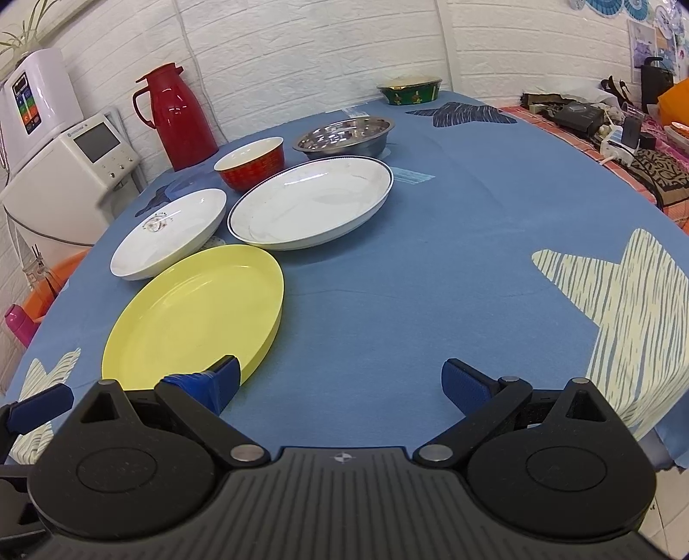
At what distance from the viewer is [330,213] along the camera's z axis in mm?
326

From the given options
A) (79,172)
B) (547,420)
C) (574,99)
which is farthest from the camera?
(574,99)

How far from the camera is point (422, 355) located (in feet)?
0.607

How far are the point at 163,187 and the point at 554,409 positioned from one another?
800mm

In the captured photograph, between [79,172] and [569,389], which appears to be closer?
[569,389]

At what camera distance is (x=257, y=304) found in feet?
0.817

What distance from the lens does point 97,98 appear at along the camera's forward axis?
63.9 centimetres

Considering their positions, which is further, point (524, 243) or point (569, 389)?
point (524, 243)

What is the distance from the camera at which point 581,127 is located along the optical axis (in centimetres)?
54.7

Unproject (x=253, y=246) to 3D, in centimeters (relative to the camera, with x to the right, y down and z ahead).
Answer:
(-8.1, -3.1, 27.9)

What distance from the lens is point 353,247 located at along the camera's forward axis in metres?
0.279

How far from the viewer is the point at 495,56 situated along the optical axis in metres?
0.691

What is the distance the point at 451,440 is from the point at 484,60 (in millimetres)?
1004

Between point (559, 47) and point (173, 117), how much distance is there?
1170 mm

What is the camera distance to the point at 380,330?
0.679 ft

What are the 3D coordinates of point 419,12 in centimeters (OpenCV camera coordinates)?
(20.0, -71.5, 61.8)

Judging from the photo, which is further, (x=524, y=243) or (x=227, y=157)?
(x=227, y=157)

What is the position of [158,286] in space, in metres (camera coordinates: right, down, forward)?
(-0.190, 0.006, 0.290)

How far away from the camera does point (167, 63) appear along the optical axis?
0.584 meters

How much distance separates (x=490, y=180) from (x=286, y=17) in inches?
27.97

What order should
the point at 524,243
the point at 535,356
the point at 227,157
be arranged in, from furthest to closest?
1. the point at 227,157
2. the point at 524,243
3. the point at 535,356

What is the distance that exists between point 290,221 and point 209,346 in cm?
16.1

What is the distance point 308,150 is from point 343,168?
5.5 centimetres
